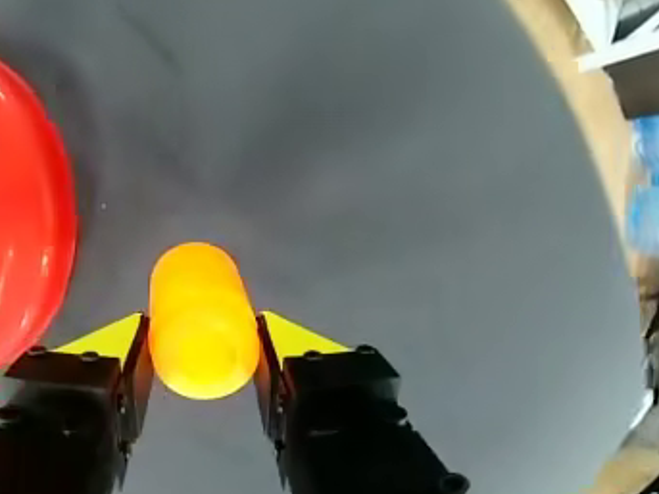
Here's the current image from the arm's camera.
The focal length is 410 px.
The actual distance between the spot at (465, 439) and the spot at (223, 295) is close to 23.1 cm.
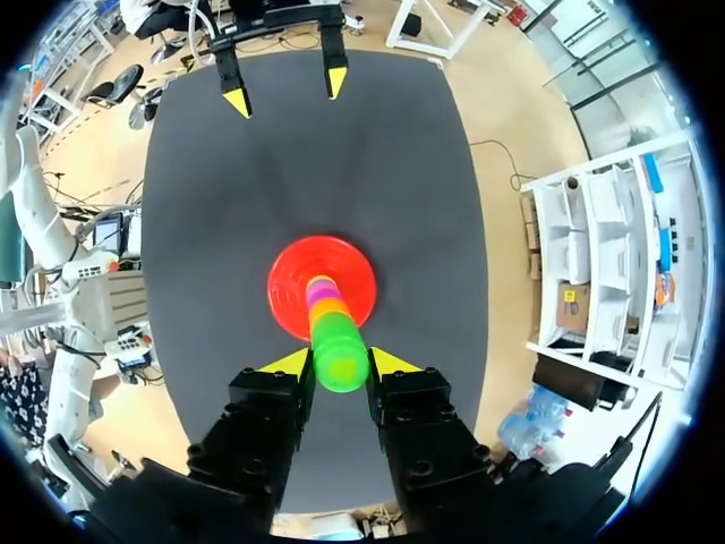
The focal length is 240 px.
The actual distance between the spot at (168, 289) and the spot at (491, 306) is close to 147.3 cm.
